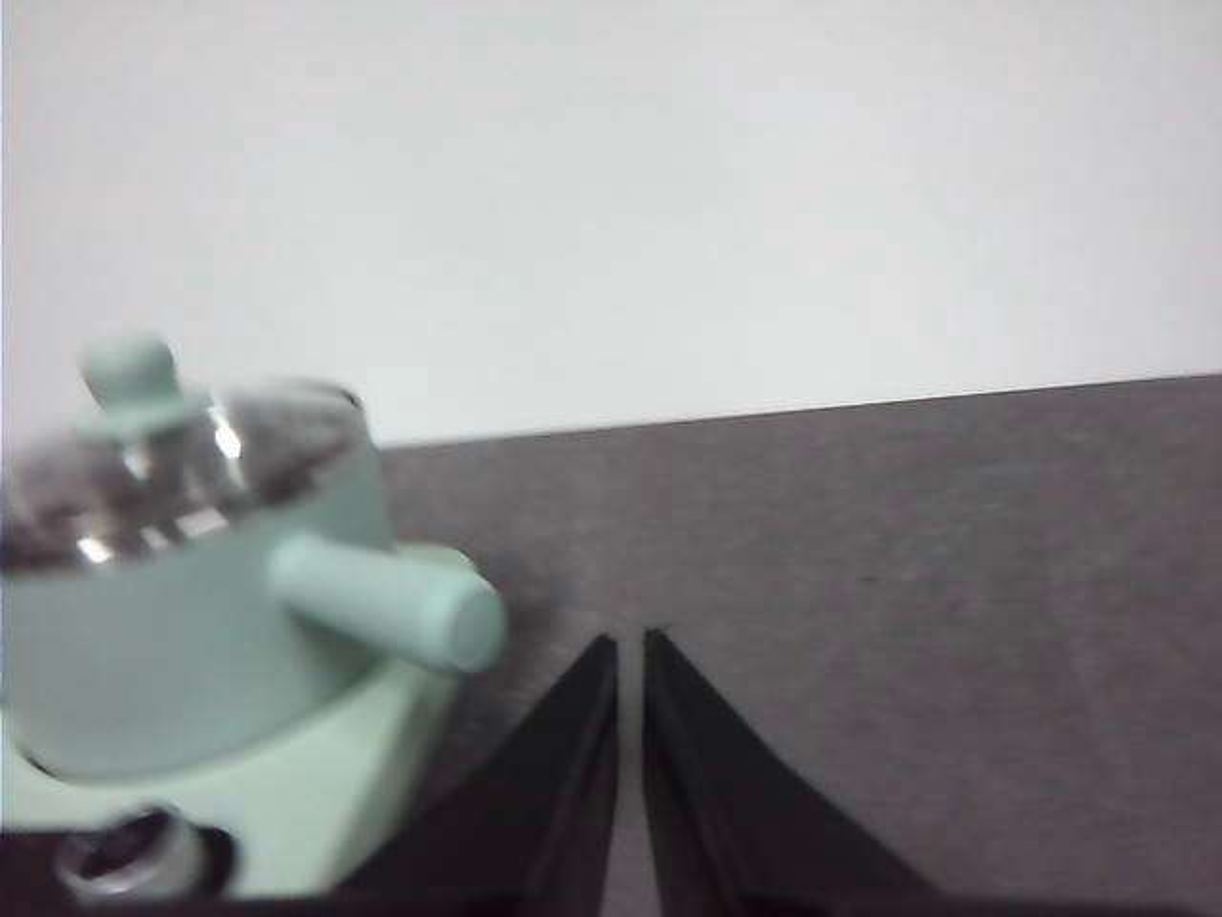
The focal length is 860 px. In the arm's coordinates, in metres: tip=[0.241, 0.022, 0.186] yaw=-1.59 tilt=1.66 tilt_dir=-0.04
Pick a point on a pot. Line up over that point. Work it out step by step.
Pot: at (182, 602)
Spot straight below the gripper: below the picture
Error right in the picture: about -0.155 m
Error up in the picture: about 0.148 m
Picture right, in the arm's axes = (cos(yaw), sin(yaw)) = (cos(-1.59), sin(-1.59)) = (-0.019, -1.000)
Picture up, in the arm's axes = (-sin(yaw), cos(yaw)) = (1.000, -0.019)
Move = error right * picture right + error up * picture up = -0.155 * (-0.019, -1.000) + 0.148 * (1.000, -0.019) = (0.151, 0.152) m
Goal = tip + move = (0.241, 0.022) + (0.151, 0.152) = (0.392, 0.174) m
Length of the move = sqrt(0.151^2 + 0.152^2) = 0.214 m
Lined up already (within 0.02 m)? 0.214 >= 0.02, so no
